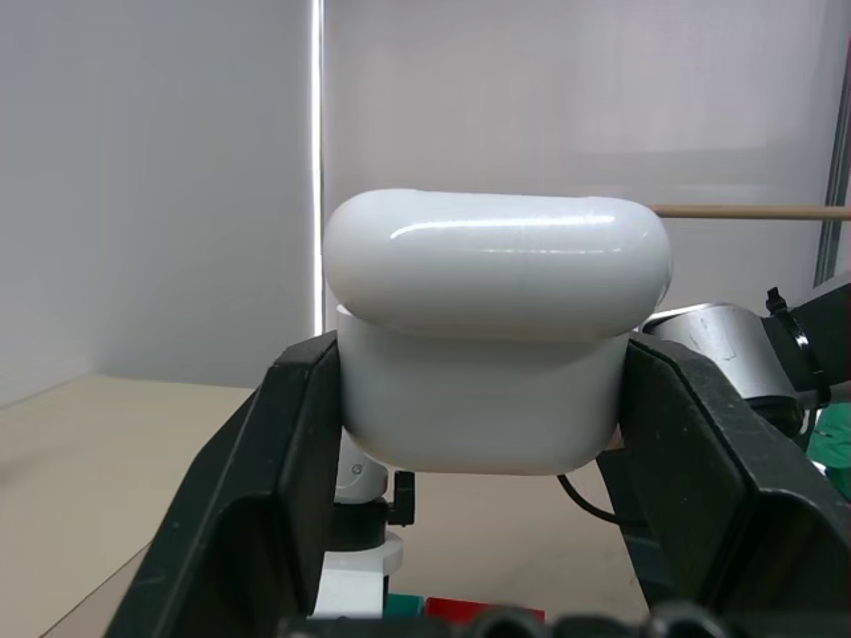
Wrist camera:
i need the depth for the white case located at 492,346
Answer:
I'd say 8.5 centimetres.
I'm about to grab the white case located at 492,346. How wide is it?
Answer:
4.8 centimetres wide.
